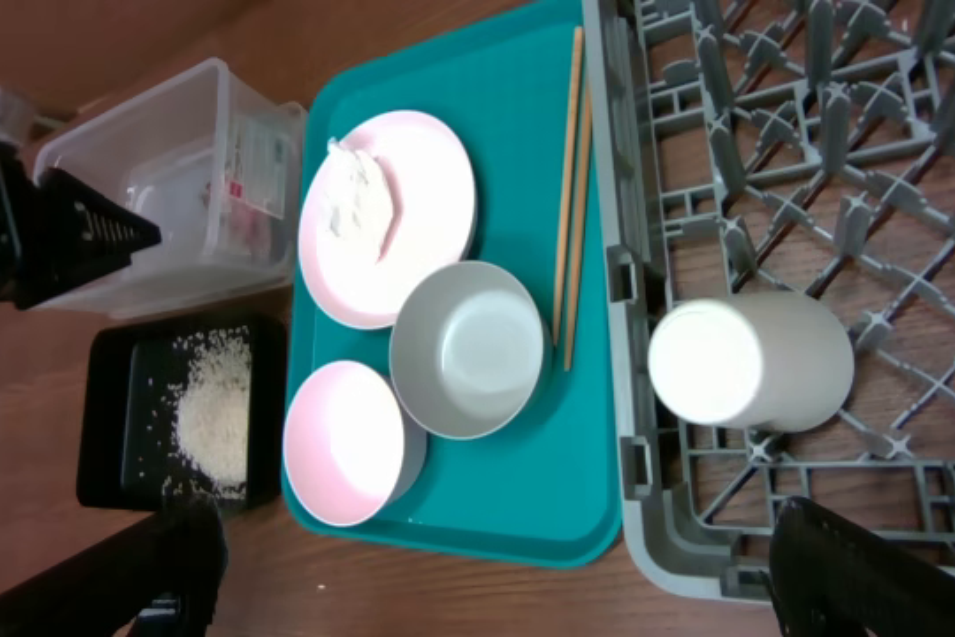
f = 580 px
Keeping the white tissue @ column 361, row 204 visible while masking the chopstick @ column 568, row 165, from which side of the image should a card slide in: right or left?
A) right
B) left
A) right
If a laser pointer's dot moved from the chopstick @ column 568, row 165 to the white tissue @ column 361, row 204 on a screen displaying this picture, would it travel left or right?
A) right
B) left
B) left
